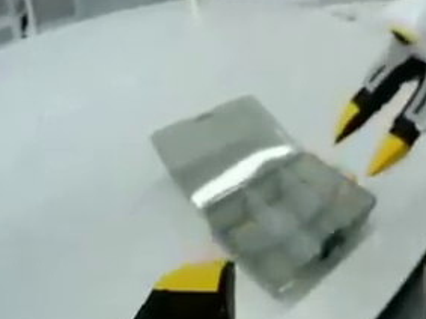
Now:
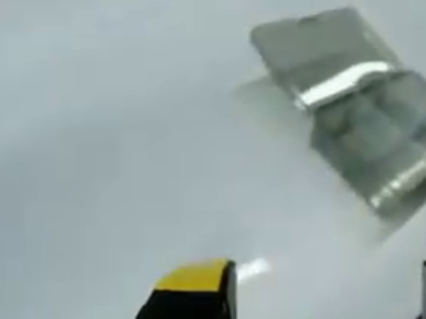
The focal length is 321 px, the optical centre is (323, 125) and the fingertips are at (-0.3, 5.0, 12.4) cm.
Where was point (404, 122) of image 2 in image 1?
[299, 206]
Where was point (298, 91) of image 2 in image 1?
[194, 189]
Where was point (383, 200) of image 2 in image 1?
[277, 283]
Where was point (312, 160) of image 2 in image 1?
[214, 250]
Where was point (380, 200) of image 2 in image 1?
[274, 284]
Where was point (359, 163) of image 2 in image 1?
[250, 253]
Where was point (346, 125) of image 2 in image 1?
[245, 215]
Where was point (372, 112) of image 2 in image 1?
[268, 199]
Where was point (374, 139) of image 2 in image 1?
[270, 226]
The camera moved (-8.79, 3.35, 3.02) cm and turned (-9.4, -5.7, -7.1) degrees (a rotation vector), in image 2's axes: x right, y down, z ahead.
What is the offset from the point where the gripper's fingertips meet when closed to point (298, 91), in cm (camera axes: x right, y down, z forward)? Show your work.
Same point in image 1: (194, 189)
Lens distortion: too large to triangulate
Estimated depth ≈ 31.7 cm
Right of the camera = (x - centre x) × depth / focal length = (298 - 323) × 31.7 / 321 = -2.5 cm
Down from the camera = (y - centre y) × depth / focal length = (91 - 125) × 31.7 / 321 = -3.4 cm
From the fingertips = (right, down, depth) - fingertips = (-2.5, -3.4, 31.7) - (-0.3, 5.0, 12.4) = (-2.2, -8.4, 19.3) cm
Would closing now pinch that exact spot? no
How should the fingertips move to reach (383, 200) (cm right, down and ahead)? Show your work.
Same point in image 1: (277, 283)
Lens distortion: too large to triangulate
Estimated depth ≈ 27.6 cm
Right of the camera ≈ 5.3 cm
Down from the camera ≈ 6.7 cm
From the fingertips = (right, down, depth) - fingertips = (5.3, 6.7, 27.6) - (-0.3, 5.0, 12.4) = (5.6, 1.7, 15.2) cm
Would closing now pinch that exact spot? no
